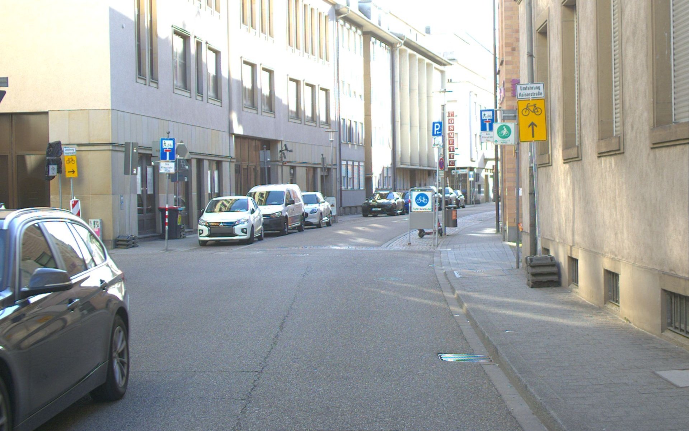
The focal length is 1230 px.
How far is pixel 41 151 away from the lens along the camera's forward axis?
35.9 meters

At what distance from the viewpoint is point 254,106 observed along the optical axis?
52102mm

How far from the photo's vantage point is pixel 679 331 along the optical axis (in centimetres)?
1145

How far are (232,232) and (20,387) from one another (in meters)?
30.4

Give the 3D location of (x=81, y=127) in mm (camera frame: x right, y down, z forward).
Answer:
(-7497, -2384, 35400)

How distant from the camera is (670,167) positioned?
11502 millimetres

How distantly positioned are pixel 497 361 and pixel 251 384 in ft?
9.12

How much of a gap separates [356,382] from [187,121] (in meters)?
32.7

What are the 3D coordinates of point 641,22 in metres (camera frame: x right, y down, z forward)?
(3.04, -1.90, 12.51)

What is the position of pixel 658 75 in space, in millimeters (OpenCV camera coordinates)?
(3024, -1282, 11763)

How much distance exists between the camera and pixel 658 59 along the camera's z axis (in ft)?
38.8

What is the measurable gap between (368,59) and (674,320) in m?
64.6

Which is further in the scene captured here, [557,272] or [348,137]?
[348,137]

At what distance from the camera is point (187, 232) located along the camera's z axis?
39959mm

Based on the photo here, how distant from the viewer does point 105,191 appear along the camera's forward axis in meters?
35.4

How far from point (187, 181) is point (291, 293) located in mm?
22839

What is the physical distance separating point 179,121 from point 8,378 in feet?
116

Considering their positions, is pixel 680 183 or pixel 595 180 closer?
pixel 680 183

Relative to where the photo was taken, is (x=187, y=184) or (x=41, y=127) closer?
(x=41, y=127)

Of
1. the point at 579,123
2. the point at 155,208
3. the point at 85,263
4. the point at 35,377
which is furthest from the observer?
the point at 155,208

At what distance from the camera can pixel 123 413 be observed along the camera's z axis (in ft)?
28.5

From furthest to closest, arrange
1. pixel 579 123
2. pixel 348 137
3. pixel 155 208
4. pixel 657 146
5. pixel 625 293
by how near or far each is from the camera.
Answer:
pixel 348 137 > pixel 155 208 > pixel 579 123 > pixel 625 293 > pixel 657 146

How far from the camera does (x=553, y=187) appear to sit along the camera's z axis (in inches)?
785
